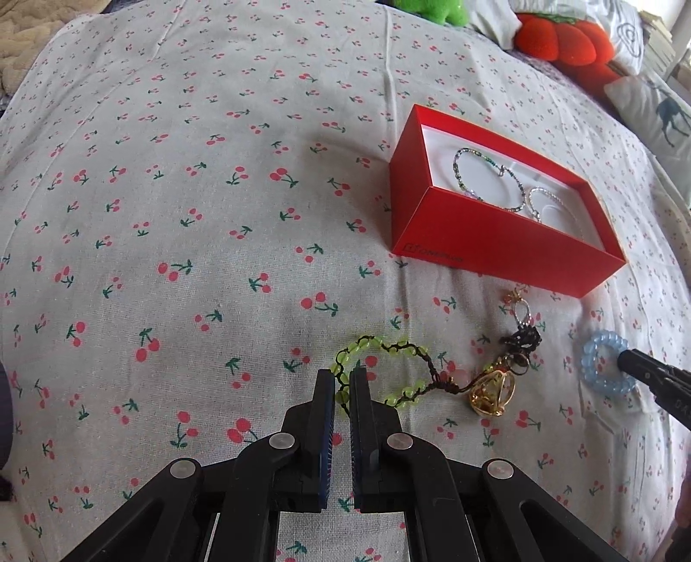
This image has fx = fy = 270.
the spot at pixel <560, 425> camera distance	6.2 inches
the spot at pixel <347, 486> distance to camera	4.8 inches
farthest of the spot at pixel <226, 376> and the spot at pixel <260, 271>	the spot at pixel <260, 271>
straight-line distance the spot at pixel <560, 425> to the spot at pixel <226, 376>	7.9 inches
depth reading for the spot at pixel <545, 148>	12.8 inches
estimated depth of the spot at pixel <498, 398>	6.0 inches
